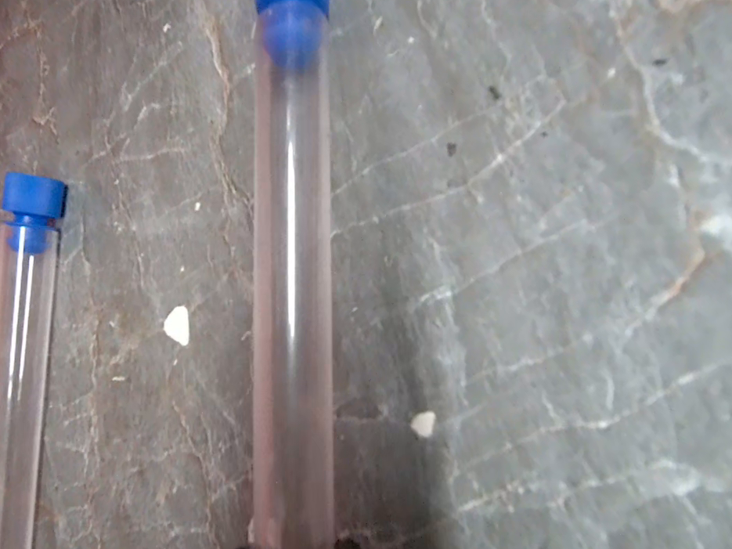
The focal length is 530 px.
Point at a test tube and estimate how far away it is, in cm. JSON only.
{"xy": [291, 196], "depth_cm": 10.0}
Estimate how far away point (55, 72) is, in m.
0.163
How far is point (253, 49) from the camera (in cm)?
12.5
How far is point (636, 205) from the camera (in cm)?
8.3
